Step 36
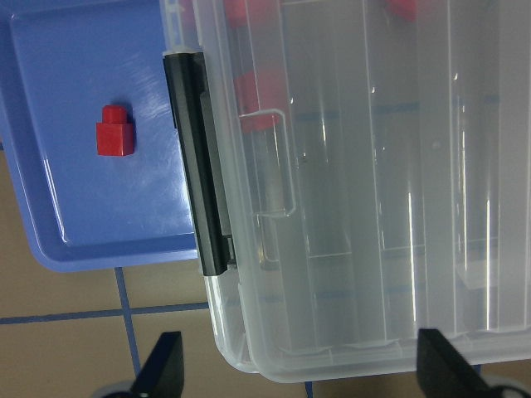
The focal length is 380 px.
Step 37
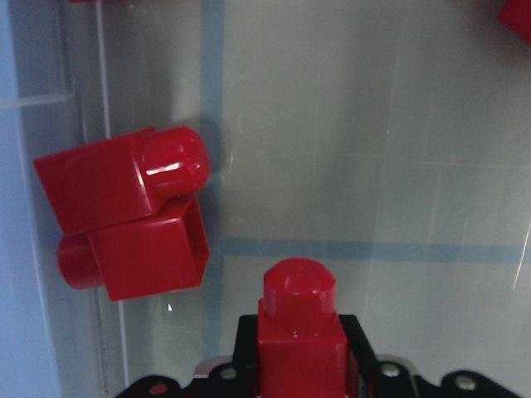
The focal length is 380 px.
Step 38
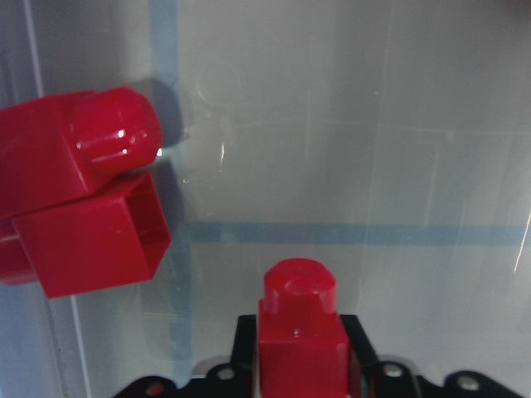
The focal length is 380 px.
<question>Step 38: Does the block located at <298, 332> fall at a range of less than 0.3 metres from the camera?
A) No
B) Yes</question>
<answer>B</answer>
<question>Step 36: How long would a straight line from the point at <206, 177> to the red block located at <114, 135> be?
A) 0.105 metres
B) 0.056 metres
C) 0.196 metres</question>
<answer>C</answer>
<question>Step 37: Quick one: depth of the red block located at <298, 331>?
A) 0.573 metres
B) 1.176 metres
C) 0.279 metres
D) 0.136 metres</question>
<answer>D</answer>
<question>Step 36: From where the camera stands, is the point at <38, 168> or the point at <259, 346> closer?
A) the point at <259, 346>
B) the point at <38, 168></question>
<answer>A</answer>
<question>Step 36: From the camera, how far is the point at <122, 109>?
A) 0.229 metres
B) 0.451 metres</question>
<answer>B</answer>
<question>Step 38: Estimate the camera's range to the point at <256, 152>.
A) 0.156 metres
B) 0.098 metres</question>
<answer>A</answer>
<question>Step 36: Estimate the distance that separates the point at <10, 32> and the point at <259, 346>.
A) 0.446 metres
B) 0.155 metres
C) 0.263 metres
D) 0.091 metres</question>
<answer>A</answer>
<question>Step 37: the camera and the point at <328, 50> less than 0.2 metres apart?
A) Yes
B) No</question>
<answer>A</answer>
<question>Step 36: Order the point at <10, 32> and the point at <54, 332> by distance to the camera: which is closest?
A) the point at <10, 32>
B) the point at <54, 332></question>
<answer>A</answer>
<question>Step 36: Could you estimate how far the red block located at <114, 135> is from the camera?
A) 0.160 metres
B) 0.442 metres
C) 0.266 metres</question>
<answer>B</answer>
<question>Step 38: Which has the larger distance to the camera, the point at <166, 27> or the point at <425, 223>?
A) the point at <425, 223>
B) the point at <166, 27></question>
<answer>A</answer>
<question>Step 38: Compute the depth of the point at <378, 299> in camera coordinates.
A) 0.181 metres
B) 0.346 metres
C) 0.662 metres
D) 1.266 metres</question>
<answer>A</answer>
